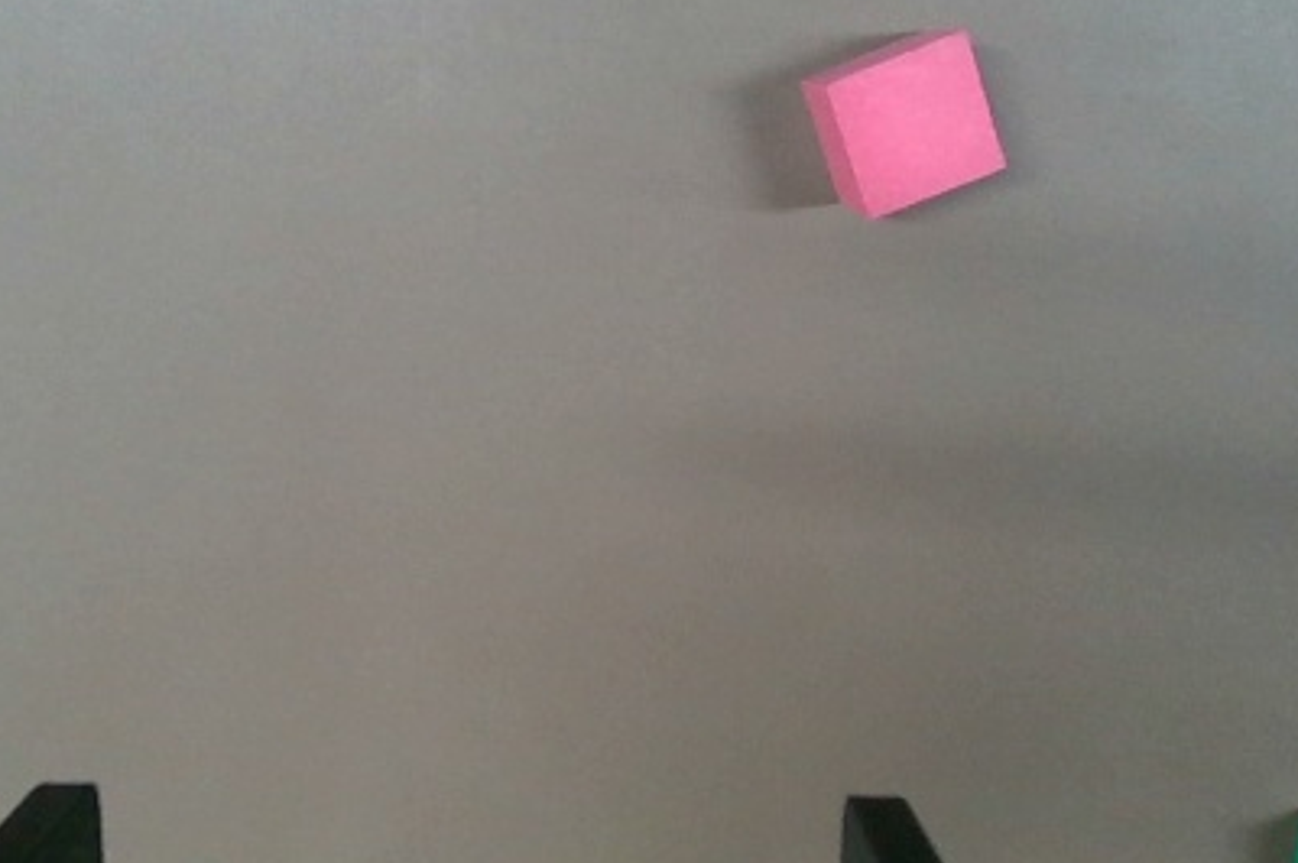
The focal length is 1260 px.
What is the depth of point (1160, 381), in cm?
59.7
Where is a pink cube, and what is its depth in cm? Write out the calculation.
Position in the image: (906, 124)
Edge pixels: (826, 149), (983, 97)
Size in pixels = √((983 − 826)² + (149 − 97)²) = 165 px
Physical size ≈ 6.5 cm
Distance from the camera = focal length × physical size / size in pixels = 1260 × 6.5 / 165 = 49.6 cm
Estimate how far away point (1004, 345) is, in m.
0.595
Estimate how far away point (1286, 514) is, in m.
0.612
